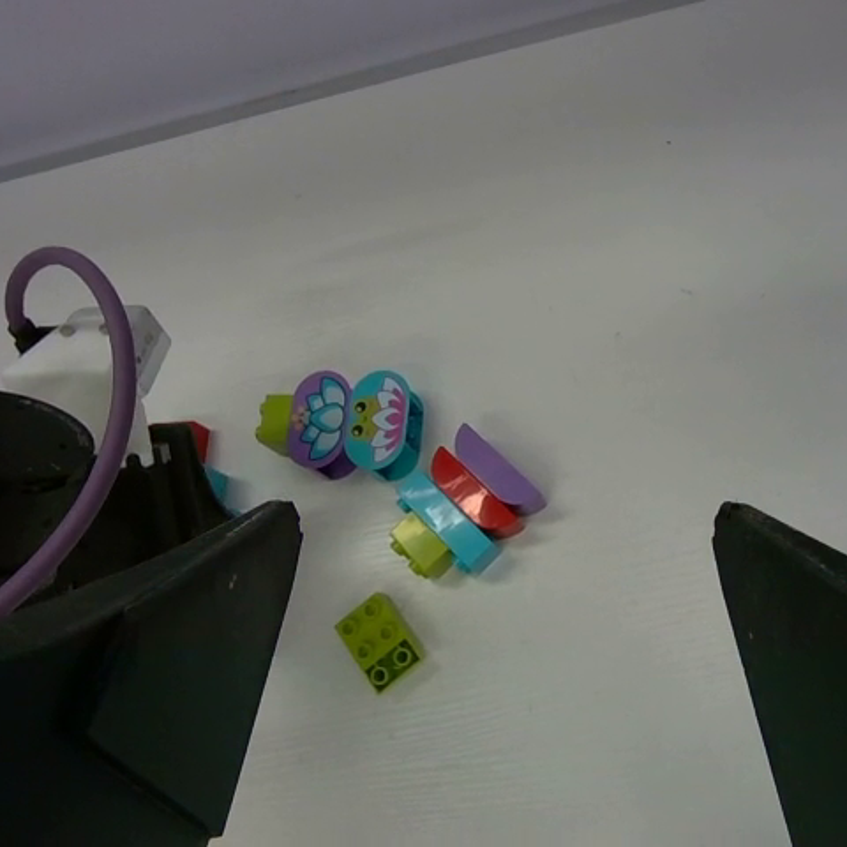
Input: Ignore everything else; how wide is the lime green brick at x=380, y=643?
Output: ~3cm
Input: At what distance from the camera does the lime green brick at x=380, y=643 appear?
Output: ~39cm
